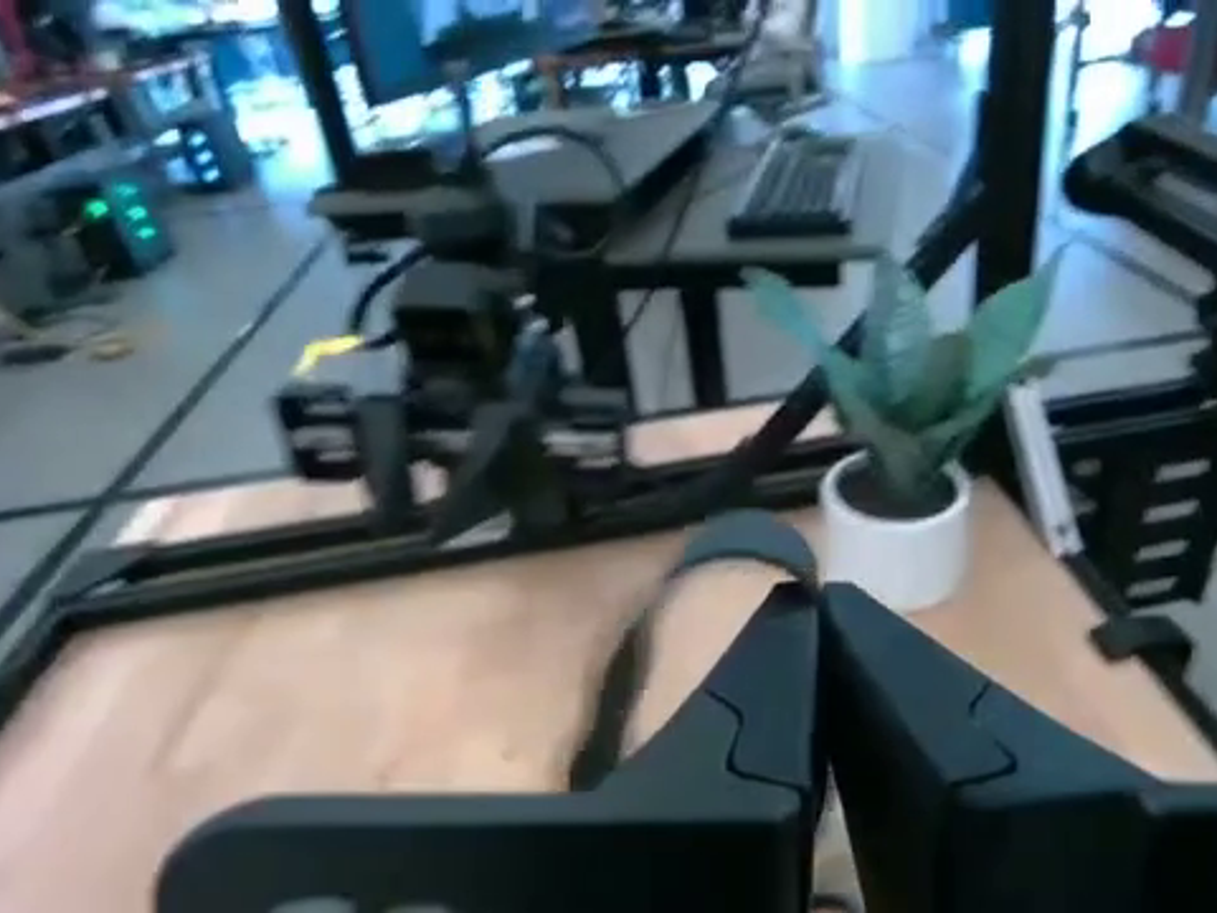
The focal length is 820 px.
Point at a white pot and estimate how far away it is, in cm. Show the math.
Pixel: (891, 556)
Opposite edges: (825, 524), (966, 544)
Size in pixels = sqrt((966 - 825)^2 + (544 - 524)^2) = 142 px
True size ≈ 9.3 cm
Depth = focal length * true size / size in pixels = 820 * 9.3 / 142 = 53.7 cm
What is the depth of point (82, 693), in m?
0.54
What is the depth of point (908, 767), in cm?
6.7
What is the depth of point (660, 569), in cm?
60.8
